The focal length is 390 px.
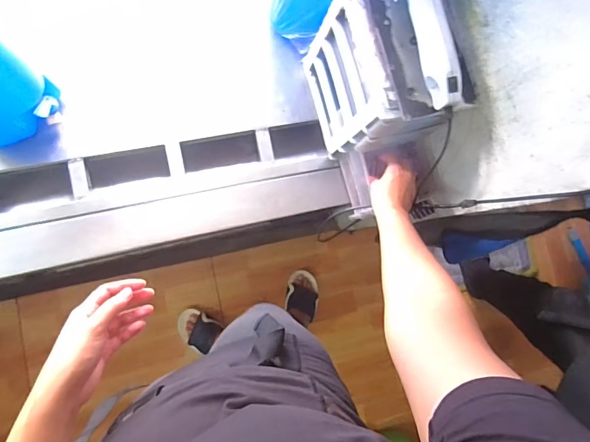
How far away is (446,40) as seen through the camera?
0.52 metres

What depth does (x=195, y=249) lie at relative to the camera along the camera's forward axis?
131.9 cm

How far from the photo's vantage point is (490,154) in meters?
0.57

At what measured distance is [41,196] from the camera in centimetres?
73.0

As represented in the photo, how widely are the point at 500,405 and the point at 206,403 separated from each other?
0.24m

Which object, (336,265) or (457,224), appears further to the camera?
(336,265)

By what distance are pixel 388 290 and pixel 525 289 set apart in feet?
3.11

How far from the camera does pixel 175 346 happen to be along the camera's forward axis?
1.26 meters

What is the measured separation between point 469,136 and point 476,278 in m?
0.93

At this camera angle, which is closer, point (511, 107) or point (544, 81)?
point (544, 81)

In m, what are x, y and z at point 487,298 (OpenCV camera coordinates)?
(0.651, 0.260, 1.344)

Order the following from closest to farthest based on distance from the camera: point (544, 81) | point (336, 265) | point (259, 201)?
point (544, 81)
point (259, 201)
point (336, 265)

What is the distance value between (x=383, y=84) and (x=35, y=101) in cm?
52.9

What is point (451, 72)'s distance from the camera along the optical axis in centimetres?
51.7

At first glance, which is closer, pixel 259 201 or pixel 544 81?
pixel 544 81

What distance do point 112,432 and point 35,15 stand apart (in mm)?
709

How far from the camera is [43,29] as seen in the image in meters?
0.70

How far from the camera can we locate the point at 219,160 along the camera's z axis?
77.9 cm

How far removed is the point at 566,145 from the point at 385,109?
22.2cm

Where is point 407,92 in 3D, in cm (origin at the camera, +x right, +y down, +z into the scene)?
(16.0, -18.3, 55.4)

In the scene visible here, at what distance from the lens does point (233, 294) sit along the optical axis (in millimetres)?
1311

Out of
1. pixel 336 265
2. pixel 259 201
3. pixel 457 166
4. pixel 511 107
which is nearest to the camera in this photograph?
pixel 511 107

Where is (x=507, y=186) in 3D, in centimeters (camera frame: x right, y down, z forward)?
(30.0, -4.9, 55.5)
